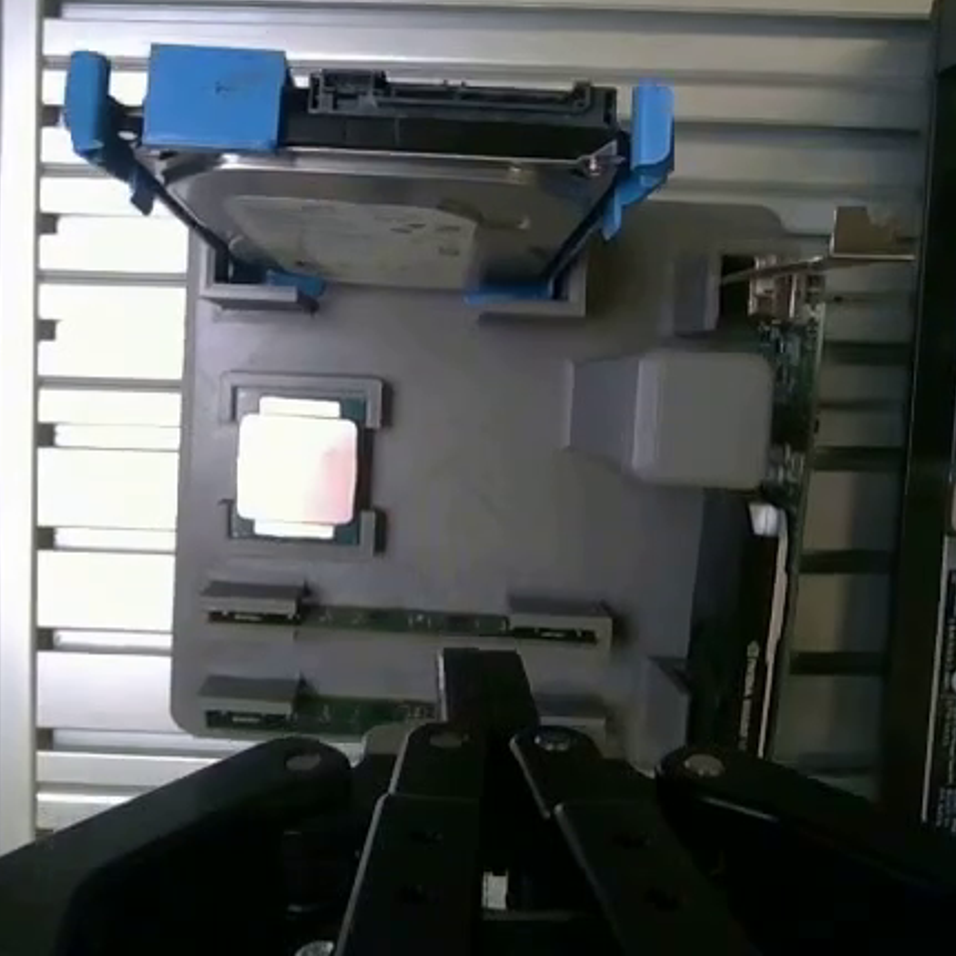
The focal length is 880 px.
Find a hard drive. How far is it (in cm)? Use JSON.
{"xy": [351, 178], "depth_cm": 17.9}
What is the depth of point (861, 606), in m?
0.330
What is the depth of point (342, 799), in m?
0.101
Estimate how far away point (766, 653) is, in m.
0.249
